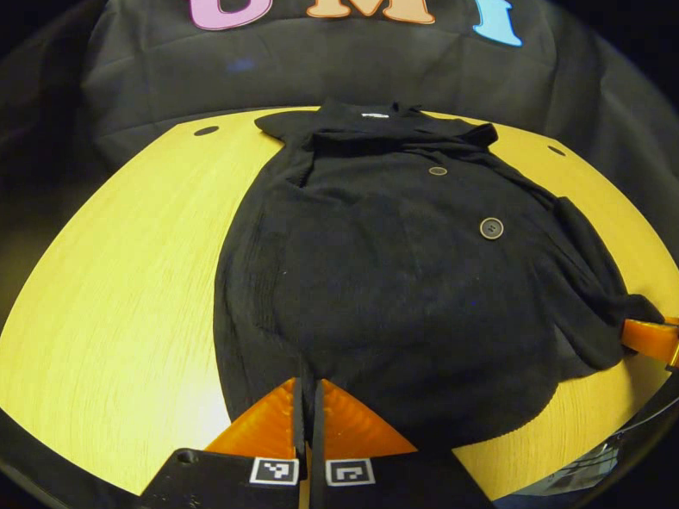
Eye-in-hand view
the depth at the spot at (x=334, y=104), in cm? 45.1 cm
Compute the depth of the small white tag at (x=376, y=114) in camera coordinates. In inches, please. 17.2 in
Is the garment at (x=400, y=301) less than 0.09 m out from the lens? No
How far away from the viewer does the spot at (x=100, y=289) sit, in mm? 165 mm
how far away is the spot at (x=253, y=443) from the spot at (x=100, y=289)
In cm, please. 20.2 cm
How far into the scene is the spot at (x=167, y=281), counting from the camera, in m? 0.177 m
